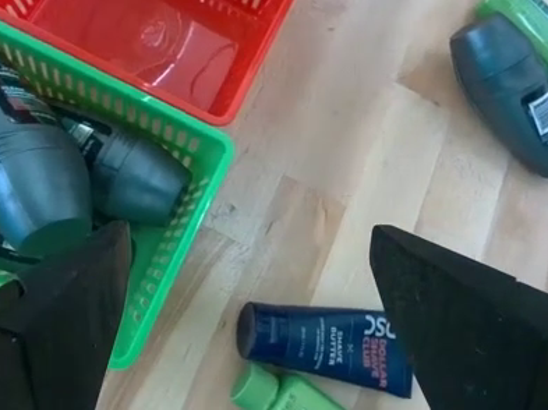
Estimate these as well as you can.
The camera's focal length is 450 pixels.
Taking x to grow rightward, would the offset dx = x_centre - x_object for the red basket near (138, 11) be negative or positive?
positive
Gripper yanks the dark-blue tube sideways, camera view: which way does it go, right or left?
left
